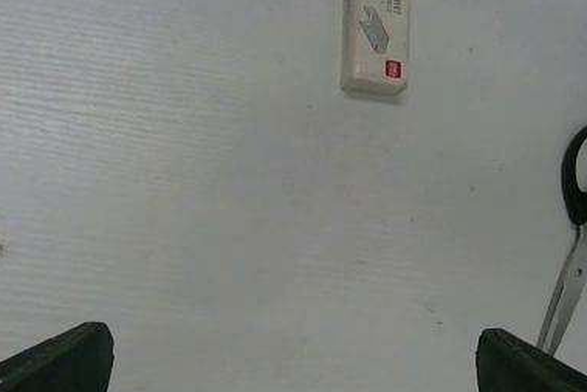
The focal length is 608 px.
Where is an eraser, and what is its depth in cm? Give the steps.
Position in the image: (377, 34)
Edges: (342, 32), (407, 35)
Size in pixels = √((407 - 342)² + (35 - 32)²) = 65 px
Actual size ≈ 3.2 cm
Depth = focal length · actual size / size in pixels = 608 · 3.2 / 65 = 29.9 cm
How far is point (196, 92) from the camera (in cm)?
28.1
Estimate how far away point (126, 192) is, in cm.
27.0
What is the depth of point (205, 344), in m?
0.278
